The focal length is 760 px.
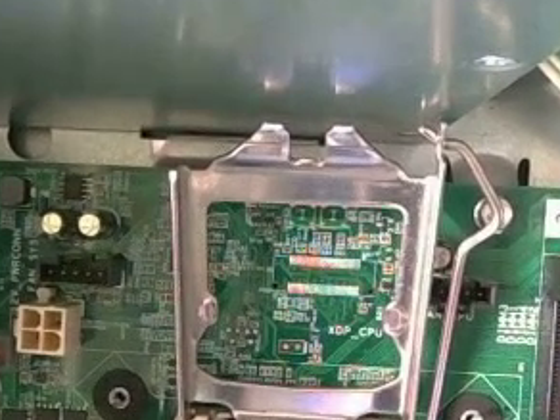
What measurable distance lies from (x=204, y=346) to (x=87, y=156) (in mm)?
50

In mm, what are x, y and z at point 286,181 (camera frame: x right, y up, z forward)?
(1, 5, 134)

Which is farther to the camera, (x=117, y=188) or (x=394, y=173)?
(x=117, y=188)

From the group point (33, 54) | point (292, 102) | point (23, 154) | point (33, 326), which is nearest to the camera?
point (33, 54)

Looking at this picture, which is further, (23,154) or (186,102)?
(23,154)

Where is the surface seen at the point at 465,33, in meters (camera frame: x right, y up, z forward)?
(0.019, 0.018, 0.080)

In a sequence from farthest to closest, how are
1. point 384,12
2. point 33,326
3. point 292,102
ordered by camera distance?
point 33,326 > point 292,102 > point 384,12

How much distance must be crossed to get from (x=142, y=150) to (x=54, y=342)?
4.7 cm

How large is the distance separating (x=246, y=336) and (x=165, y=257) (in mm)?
24

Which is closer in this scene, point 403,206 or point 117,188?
point 403,206

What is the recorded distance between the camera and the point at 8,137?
0.170 metres

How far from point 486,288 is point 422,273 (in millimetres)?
19

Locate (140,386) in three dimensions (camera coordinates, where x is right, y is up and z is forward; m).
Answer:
(-0.030, -0.038, 0.158)

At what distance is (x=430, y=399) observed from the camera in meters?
0.151

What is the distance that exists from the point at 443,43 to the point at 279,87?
33 mm

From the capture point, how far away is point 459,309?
0.151 metres

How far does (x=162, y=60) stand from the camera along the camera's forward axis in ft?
0.323

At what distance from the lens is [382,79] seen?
103 mm

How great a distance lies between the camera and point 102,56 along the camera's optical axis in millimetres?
98

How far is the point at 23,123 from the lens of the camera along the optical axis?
0.530 ft

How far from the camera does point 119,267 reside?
6.24 inches

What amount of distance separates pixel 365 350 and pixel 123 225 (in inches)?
2.26

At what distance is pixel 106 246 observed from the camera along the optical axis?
15.9 cm
